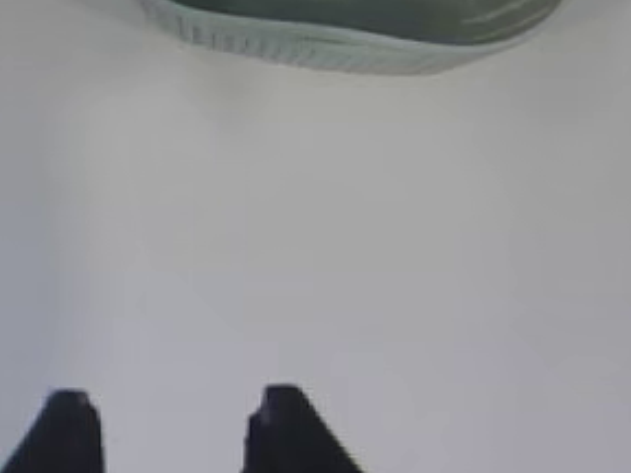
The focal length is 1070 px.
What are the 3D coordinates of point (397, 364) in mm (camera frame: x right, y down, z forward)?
(30, 47, 407)

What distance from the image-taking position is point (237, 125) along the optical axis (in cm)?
40.5

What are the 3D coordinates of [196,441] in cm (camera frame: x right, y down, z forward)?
(-4.4, 7.5, 39.4)

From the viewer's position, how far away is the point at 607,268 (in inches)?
16.52

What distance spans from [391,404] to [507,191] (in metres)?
0.091

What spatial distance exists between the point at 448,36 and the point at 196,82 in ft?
0.313

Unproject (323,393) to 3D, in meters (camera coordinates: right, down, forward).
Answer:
(0.002, 0.058, 0.402)

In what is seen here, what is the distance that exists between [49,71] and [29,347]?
0.104 m

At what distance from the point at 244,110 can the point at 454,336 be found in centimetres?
11.5

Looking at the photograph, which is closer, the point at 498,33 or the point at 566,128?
the point at 498,33

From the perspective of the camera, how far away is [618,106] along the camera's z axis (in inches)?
16.74

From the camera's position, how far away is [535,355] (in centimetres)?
41.4

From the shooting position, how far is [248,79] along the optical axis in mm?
407

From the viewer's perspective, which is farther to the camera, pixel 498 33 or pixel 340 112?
pixel 340 112

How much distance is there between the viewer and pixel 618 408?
41.6 centimetres

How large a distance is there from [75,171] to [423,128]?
5.23 inches

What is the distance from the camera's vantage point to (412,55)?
33.3cm

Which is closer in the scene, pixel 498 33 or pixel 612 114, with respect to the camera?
pixel 498 33

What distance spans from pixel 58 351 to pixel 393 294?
0.414 feet

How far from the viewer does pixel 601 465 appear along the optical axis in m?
0.414

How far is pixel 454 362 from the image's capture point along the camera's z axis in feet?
1.344
